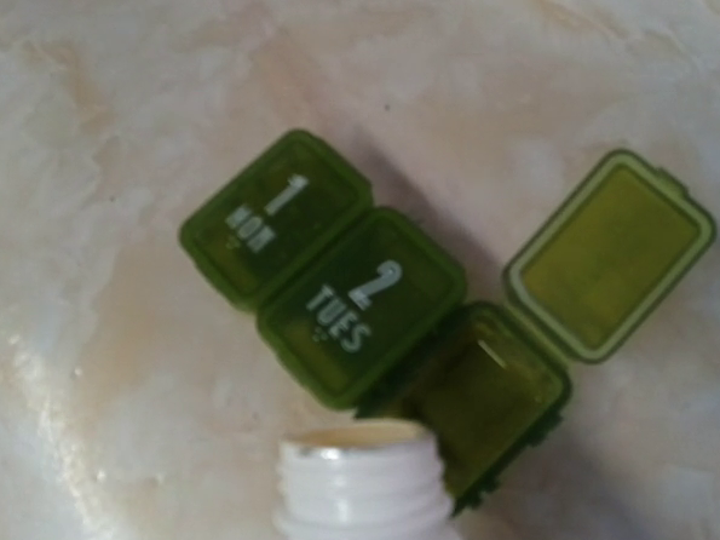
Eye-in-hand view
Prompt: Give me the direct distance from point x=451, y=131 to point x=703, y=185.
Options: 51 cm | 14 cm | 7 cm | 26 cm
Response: 7 cm

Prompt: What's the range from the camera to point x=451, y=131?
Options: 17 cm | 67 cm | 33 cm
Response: 17 cm

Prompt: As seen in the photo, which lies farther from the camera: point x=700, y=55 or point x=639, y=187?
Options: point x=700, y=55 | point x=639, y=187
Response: point x=700, y=55

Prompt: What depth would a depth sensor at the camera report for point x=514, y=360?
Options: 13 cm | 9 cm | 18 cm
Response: 13 cm

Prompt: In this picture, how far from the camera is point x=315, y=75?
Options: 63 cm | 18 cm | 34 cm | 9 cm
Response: 18 cm

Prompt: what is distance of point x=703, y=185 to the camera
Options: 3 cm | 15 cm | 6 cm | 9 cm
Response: 15 cm

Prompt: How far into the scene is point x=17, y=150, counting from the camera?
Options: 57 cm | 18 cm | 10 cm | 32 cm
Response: 18 cm

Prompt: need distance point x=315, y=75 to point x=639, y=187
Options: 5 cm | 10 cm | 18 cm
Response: 10 cm

